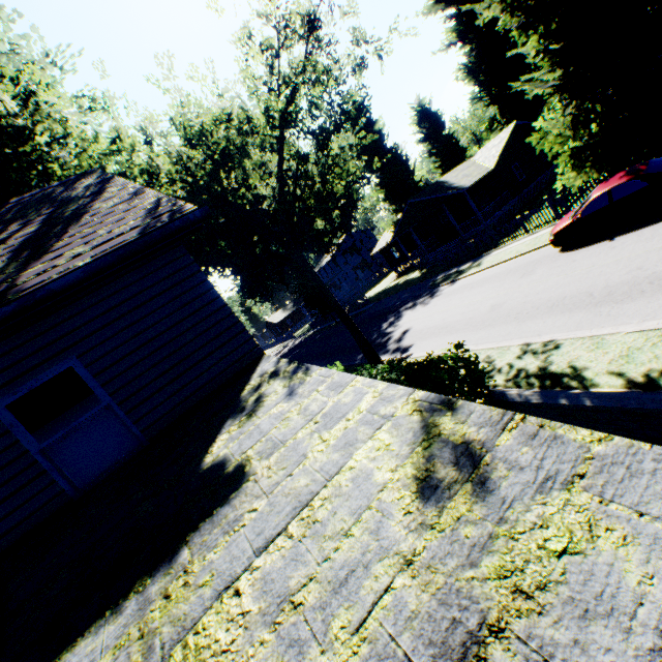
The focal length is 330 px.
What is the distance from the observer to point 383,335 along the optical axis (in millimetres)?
21578

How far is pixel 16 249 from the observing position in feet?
18.3

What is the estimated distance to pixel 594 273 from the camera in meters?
10.8

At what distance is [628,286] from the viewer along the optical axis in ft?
29.5

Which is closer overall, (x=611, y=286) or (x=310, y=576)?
(x=310, y=576)

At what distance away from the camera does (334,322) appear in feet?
148

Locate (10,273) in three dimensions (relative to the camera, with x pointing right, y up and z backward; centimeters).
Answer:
(-465, 83, -480)

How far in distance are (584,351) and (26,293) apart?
10.4 m

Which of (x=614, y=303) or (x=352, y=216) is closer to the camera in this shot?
(x=614, y=303)

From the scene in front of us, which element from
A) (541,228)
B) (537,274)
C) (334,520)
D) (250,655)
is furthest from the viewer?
(541,228)

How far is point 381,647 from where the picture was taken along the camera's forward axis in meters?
1.22

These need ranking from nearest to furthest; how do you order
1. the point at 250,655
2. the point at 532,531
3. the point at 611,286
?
the point at 532,531 → the point at 250,655 → the point at 611,286

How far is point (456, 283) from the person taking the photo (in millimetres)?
21188

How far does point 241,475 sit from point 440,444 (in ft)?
5.49

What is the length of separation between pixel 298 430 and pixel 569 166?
19430 mm

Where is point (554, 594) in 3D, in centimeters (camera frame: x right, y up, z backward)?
(74, -87, -109)

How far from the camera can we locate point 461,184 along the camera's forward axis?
28.5 metres

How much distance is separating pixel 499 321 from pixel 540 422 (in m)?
11.8

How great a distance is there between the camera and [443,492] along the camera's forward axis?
63.9 inches

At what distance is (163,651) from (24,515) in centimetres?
382

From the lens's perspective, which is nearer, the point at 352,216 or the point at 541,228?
the point at 541,228

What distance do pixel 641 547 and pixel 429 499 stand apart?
773 mm

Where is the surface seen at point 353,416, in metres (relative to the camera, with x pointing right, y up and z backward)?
(0.17, -0.67, -2.60)
